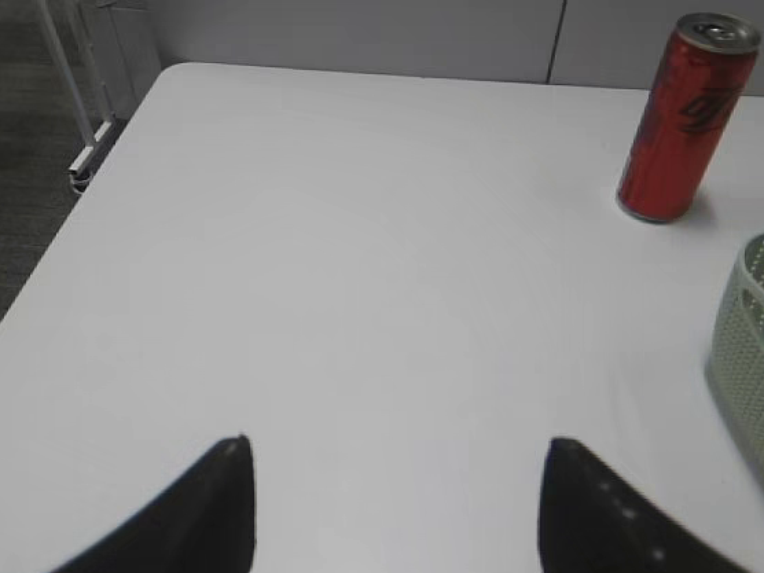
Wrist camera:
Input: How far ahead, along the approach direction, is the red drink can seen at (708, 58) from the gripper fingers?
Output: approximately 36.1 centimetres
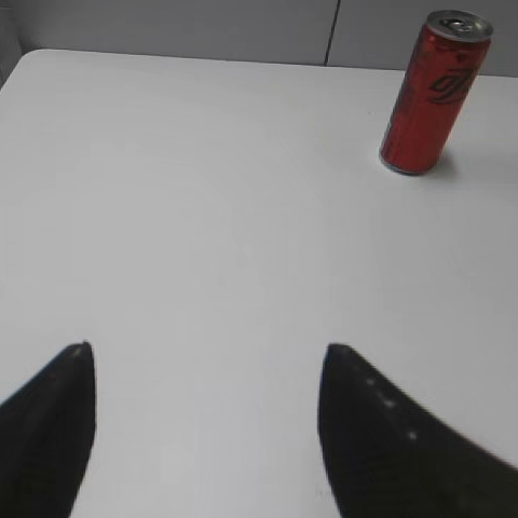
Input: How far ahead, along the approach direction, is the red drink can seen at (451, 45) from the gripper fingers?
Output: approximately 36.1 centimetres
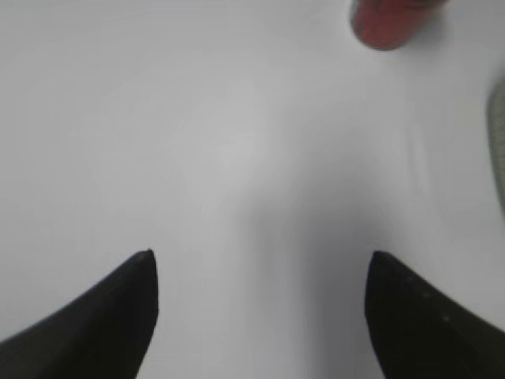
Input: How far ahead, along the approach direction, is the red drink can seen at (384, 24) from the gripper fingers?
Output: approximately 18.5 centimetres
